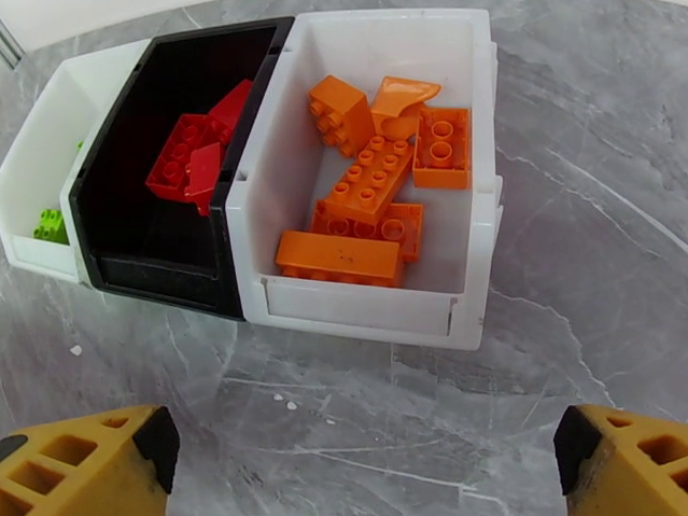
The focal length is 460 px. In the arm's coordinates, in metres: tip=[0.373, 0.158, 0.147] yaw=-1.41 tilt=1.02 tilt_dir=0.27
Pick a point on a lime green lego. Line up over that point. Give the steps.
Lime green lego: pixel (50, 229)
Going straight down, the gripper lands at: (417, 446)
Gap right in the image ≈ -0.282 m
Gap up in the image ≈ 0.138 m
Image right, in the arm's axes = (cos(yaw), sin(yaw)) = (cos(-1.41), sin(-1.41)) = (0.160, -0.987)
Image up, in the arm's axes = (-sin(yaw), cos(yaw)) = (0.987, 0.160)
Move = gap right * image right + gap up * image up = -0.282 * (0.160, -0.987) + 0.138 * (0.987, 0.160) = (0.091, 0.300) m
Goal = tip + move = (0.373, 0.158) + (0.091, 0.300) = (0.464, 0.458) m
Length of the move = sqrt(0.091^2 + 0.300^2) = 0.313 m
Lined up before moving (within 0.02 m)? 0.313 >= 0.02, so no
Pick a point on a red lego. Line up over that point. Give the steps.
Red lego: pixel (206, 162)
Going straight down, the gripper lands at: (417, 446)
Gap right in the image ≈ -0.102 m
Gap up in the image ≈ 0.141 m
Image right, in the arm's axes = (cos(yaw), sin(yaw)) = (cos(-1.41), sin(-1.41)) = (0.160, -0.987)
Image up, in the arm's axes = (-sin(yaw), cos(yaw)) = (0.987, 0.160)
Move = gap right * image right + gap up * image up = -0.102 * (0.160, -0.987) + 0.141 * (0.987, 0.160) = (0.123, 0.123) m
Goal = tip + move = (0.373, 0.158) + (0.123, 0.123) = (0.496, 0.281) m
Length of the move = sqrt(0.123^2 + 0.123^2) = 0.174 m
Lined up before moving (within 0.02 m)? 0.174 >= 0.02, so no
